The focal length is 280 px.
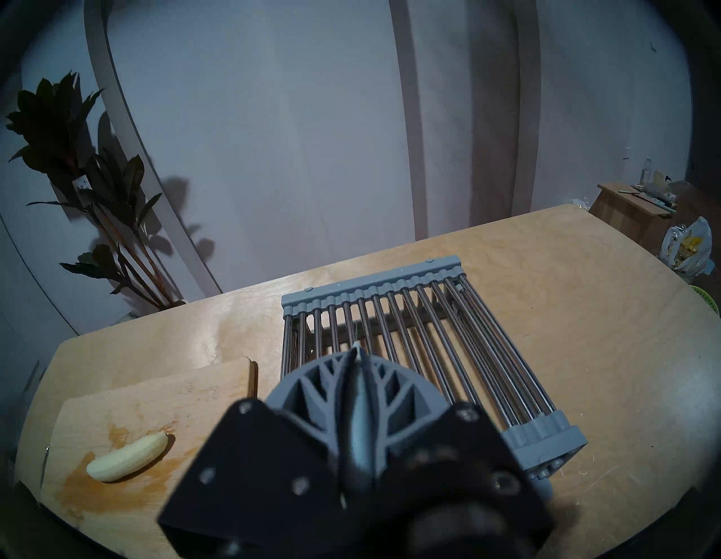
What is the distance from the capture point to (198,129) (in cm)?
125.0

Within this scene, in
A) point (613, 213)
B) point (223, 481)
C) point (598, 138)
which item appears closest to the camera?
point (223, 481)

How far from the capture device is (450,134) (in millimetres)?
1518

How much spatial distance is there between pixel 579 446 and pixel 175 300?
181.9cm

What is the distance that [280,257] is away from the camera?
5.764 feet

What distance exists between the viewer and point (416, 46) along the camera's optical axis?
122.6cm

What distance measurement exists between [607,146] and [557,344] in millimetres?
2150

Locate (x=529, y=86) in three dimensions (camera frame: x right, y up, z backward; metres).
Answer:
(0.974, 1.087, -1.321)

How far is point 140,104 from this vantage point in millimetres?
1108

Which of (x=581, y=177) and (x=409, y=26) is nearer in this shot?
(x=409, y=26)

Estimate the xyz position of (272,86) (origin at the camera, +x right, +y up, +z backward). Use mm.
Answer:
(-408, 931, -1214)

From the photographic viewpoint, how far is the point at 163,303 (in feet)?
4.79

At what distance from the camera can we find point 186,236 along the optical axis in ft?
4.96

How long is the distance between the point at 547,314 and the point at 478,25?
5.529 ft

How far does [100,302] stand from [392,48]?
2312 millimetres

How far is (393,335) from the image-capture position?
0.36 meters

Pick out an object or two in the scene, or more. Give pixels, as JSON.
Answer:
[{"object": "knife handle", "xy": [358, 421]}, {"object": "rack", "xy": [389, 323]}]

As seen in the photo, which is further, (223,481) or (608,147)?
(608,147)
